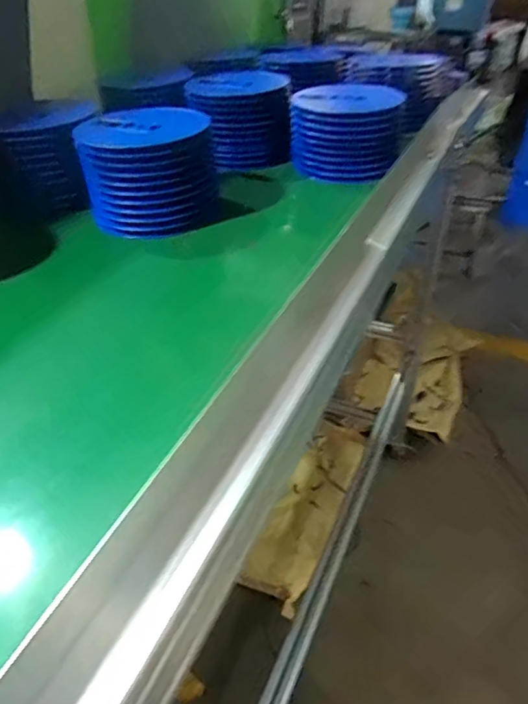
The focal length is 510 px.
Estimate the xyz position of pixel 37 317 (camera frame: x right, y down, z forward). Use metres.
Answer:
(-0.322, -0.049, 0.727)

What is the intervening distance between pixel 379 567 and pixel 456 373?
100.8 centimetres

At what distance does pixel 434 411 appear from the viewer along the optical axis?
2.01 m

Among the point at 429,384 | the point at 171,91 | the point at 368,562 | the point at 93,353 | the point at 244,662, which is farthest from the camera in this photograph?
the point at 429,384

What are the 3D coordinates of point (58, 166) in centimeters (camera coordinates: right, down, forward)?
(-29.0, -26.0, 72.1)

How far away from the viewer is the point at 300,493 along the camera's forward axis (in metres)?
1.74

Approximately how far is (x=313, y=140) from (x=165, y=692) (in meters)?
0.75

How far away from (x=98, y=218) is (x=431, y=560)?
1493mm

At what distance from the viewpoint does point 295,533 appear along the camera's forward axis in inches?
60.13

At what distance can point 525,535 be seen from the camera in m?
1.67

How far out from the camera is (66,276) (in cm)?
73.7

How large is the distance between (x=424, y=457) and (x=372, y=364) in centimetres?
64.5

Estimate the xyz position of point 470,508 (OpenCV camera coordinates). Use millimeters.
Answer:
(697, 528, 1729)

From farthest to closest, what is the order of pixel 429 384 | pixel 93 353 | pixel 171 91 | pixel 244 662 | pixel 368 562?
pixel 429 384 → pixel 368 562 → pixel 244 662 → pixel 171 91 → pixel 93 353

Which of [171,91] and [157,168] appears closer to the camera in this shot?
[157,168]

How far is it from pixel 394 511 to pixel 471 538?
25.8 cm

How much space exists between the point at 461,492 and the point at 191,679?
104.2 cm

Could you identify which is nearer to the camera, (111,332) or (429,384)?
(111,332)

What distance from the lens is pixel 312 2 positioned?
6.938 feet

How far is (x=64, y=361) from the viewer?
741 mm

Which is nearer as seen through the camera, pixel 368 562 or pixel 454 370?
pixel 368 562

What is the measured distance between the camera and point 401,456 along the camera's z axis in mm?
1810

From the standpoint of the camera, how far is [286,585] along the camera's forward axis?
1423mm
